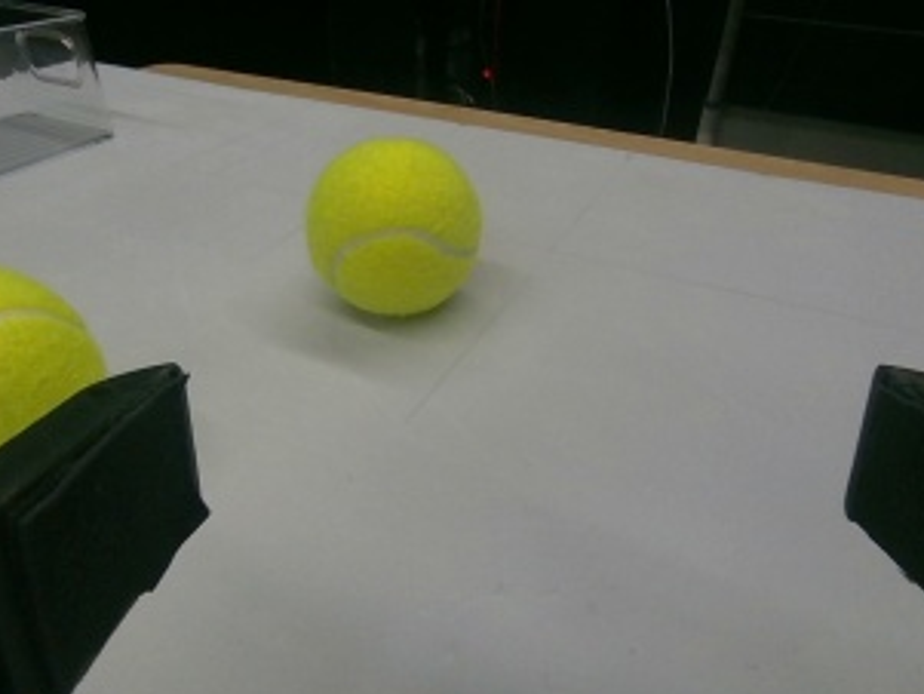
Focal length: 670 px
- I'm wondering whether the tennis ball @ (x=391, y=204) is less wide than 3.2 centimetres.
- no
